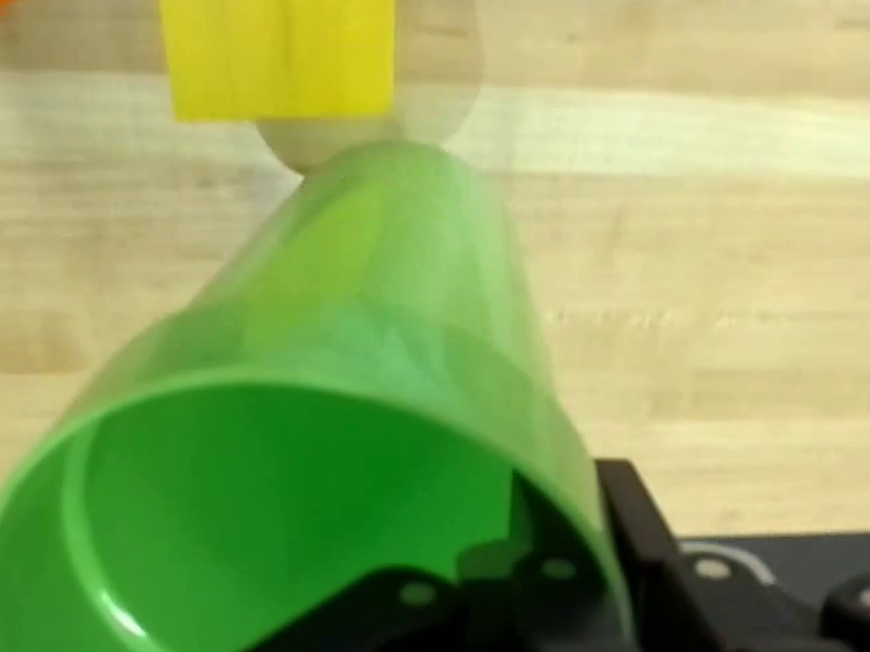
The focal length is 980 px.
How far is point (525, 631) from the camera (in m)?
0.11
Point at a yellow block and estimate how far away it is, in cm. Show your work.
Position in the image: (284, 27)
Edges: (162, 31), (395, 31)
Size in pixels = 395 - 162 = 233 px
Actual size ~ 5.0 cm
Distance from the camera = focal length * actual size / size in pixels = 980 * 5.0 / 233 = 21.0 cm
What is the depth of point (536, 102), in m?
0.28
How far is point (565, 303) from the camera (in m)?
0.33
